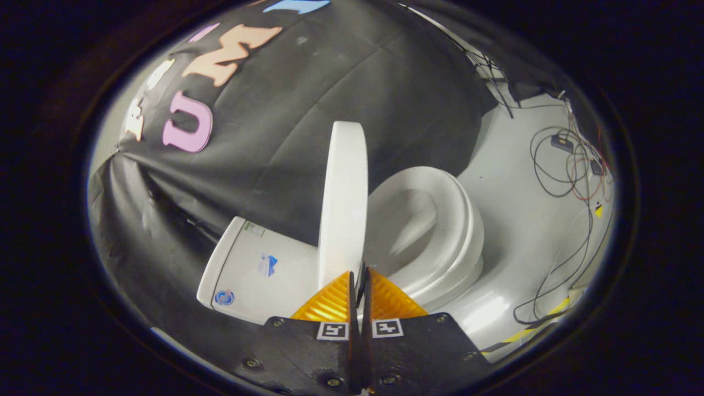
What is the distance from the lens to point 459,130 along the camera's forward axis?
2.063ft

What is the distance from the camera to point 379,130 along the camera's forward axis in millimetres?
607

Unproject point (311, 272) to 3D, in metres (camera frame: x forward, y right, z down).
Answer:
(0.488, -0.135, 0.228)

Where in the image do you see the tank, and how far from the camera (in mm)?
(258, 269), 389 mm

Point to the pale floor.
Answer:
[522, 181]

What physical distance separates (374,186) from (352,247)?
2.084 feet

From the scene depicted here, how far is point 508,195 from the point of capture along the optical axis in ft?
1.565

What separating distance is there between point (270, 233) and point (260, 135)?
42.1 centimetres

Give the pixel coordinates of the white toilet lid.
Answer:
(344, 203)

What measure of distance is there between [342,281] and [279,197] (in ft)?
2.333

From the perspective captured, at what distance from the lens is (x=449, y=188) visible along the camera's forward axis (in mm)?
290

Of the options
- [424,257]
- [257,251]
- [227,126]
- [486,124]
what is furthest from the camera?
[486,124]

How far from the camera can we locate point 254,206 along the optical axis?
2.463 ft

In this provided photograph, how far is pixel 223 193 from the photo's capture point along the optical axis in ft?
2.227

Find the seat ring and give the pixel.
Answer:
(440, 231)

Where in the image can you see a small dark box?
[562,144]

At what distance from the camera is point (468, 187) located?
2.212 ft

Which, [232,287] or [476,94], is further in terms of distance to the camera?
[476,94]

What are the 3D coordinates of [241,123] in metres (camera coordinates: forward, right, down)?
(0.521, -0.445, -0.362)

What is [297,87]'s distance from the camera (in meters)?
0.475

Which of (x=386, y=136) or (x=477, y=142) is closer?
(x=386, y=136)

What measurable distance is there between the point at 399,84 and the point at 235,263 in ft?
2.666
